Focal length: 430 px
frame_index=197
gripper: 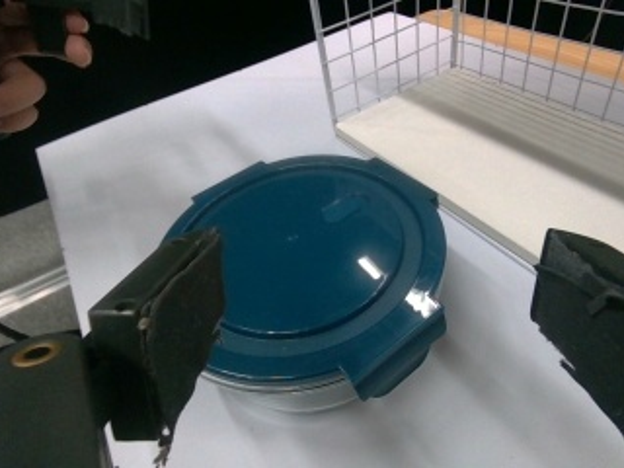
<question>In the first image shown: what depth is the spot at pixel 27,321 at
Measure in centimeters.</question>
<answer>Roughly 121.6 cm.</answer>
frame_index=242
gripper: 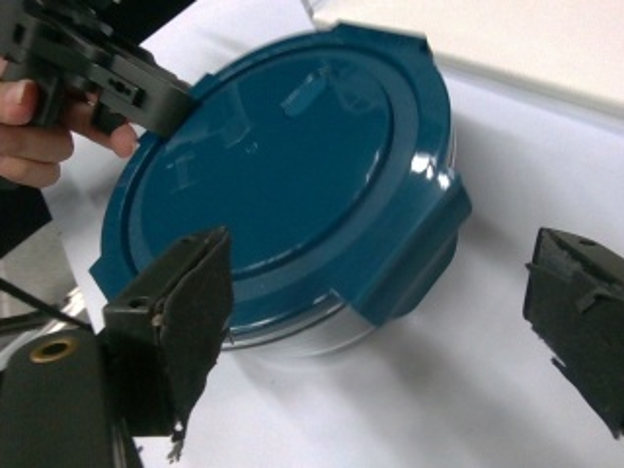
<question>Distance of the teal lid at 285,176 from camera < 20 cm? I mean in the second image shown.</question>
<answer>yes</answer>
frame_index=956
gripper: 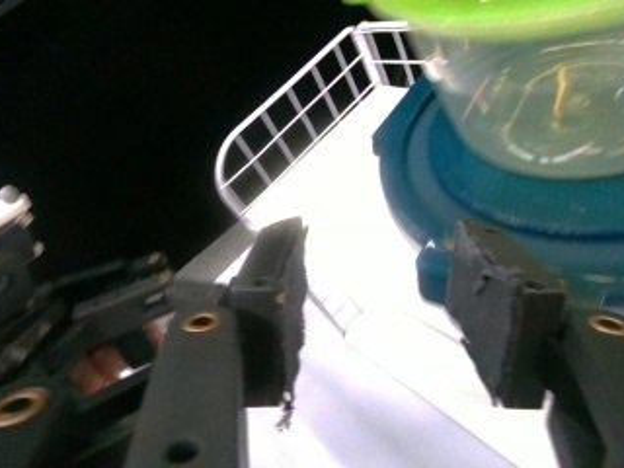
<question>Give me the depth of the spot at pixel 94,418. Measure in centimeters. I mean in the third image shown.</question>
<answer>About 6.2 cm.</answer>
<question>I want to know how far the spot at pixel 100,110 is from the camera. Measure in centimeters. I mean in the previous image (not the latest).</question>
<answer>25.5 cm or so.</answer>
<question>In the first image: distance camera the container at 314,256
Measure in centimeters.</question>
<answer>Estimated at 20.1 cm.</answer>
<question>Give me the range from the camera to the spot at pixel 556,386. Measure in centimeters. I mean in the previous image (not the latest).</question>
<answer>I'd say 13.9 cm.</answer>
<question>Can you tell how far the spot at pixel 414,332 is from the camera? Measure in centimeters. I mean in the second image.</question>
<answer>17.1 cm.</answer>
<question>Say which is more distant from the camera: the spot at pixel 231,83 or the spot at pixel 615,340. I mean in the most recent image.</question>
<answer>My answer is the spot at pixel 231,83.</answer>
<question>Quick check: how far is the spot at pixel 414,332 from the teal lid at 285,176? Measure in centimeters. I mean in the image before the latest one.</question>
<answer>About 8.2 cm apart.</answer>
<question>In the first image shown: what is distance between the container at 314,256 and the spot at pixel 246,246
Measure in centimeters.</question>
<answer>They're about 3.7 cm apart.</answer>
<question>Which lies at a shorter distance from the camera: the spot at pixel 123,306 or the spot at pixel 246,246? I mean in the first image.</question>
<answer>The spot at pixel 123,306.</answer>
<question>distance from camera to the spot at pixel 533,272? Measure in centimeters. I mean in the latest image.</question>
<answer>It's 7.6 cm away.</answer>
